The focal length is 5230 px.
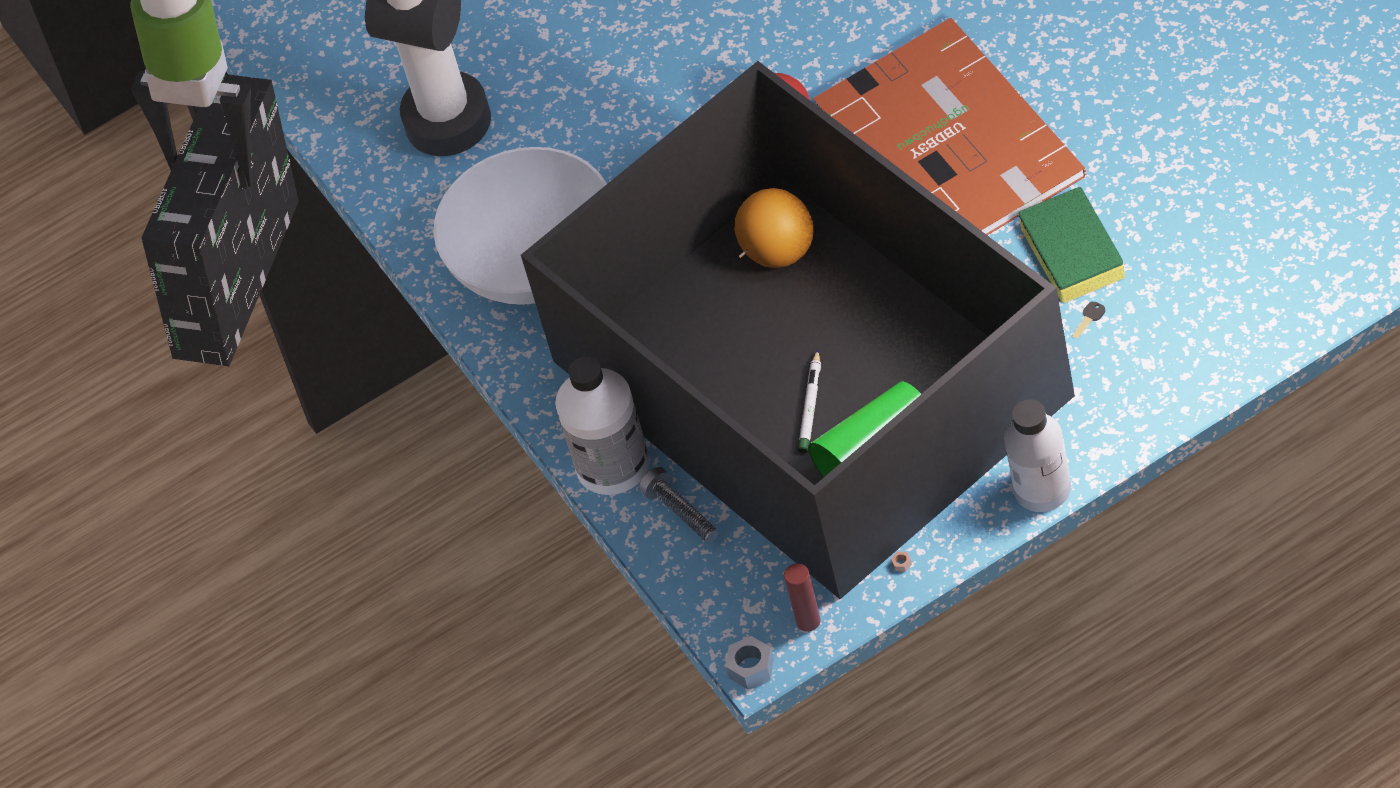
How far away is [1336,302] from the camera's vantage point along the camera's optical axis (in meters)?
4.844

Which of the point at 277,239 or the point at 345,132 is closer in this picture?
the point at 277,239

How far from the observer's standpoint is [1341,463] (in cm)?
574.7

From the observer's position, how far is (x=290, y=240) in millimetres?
5735

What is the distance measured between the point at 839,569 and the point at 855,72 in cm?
60.7

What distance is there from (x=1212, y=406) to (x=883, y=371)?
1.019 ft

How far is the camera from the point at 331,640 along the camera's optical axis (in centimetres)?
582.2

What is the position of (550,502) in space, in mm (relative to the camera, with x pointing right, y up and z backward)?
(-168, -122, -5883)

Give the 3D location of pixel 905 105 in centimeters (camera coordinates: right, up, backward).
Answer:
(19.8, 27.8, -504.0)

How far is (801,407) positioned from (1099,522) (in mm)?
959

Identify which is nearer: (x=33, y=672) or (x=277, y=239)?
(x=277, y=239)

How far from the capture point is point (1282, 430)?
18.978ft

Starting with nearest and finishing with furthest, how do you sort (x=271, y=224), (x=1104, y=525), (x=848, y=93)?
(x=271, y=224)
(x=848, y=93)
(x=1104, y=525)

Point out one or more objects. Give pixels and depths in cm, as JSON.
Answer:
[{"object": "bottle", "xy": [601, 428], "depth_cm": 476.2}, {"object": "key", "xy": [1089, 317], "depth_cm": 487.4}]

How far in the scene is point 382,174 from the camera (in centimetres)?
511.0

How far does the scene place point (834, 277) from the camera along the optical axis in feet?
16.232

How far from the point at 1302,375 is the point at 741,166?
1.877 feet

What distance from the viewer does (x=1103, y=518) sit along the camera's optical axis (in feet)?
18.879
